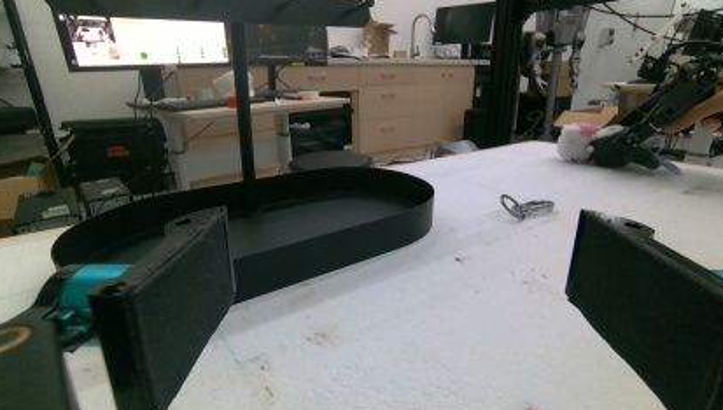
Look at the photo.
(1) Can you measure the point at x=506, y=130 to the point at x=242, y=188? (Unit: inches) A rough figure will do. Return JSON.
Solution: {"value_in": 57}
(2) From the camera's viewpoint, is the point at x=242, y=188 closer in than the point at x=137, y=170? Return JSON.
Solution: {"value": true}
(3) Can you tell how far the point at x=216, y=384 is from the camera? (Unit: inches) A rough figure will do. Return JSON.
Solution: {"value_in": 7}
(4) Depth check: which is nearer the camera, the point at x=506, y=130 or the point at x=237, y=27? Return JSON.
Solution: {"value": "point at x=237, y=27"}
